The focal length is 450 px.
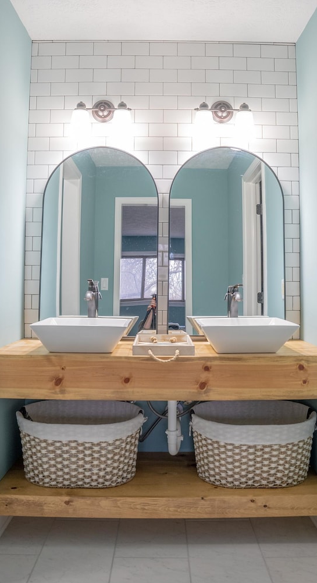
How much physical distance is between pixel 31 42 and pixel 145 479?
2.48 meters

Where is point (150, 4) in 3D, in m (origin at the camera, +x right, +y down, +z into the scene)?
(-0.04, -1.45, 2.21)

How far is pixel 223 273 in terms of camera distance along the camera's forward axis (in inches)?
98.6

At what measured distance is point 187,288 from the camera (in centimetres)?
251

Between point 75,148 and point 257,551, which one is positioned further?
point 75,148

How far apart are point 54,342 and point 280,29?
207 cm

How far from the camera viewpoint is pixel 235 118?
2.53m

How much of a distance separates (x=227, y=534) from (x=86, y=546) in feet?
2.14

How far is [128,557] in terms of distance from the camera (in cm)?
193

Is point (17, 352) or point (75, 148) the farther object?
point (75, 148)

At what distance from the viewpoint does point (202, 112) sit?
246 cm

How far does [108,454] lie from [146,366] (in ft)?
1.51

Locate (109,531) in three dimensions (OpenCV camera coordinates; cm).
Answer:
(-23, 113, 214)

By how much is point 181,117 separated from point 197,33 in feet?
1.52

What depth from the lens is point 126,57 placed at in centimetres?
254

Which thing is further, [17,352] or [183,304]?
[183,304]

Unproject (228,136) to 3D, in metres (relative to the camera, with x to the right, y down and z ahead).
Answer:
(0.40, -0.89, 2.53)

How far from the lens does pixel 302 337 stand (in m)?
2.50

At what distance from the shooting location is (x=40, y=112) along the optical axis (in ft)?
8.34

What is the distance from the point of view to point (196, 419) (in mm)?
2149

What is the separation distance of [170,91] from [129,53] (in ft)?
1.08
